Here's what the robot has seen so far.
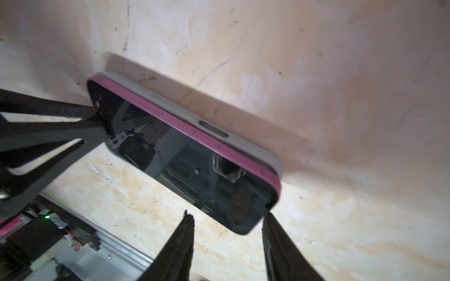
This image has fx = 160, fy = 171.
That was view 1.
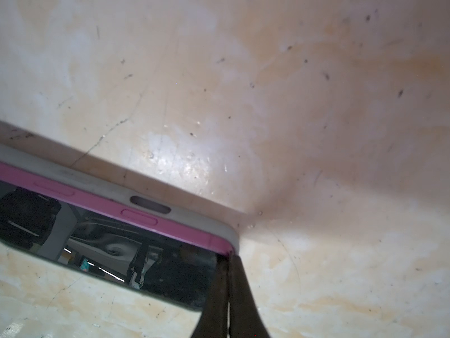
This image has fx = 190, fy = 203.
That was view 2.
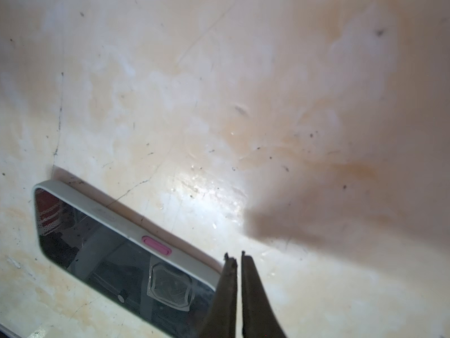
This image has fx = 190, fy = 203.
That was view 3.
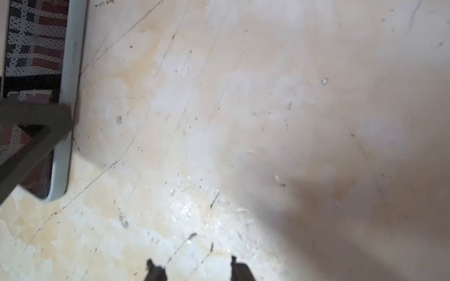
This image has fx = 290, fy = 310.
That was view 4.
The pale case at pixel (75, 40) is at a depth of 6.5 inches.
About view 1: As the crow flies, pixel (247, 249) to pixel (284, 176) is 4.0 inches.
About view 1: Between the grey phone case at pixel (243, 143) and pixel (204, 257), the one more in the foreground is the grey phone case at pixel (243, 143).
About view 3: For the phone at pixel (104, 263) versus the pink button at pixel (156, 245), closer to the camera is the pink button.
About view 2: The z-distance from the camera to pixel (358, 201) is 3.3 inches.
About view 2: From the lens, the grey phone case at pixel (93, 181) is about 3.8 inches away.
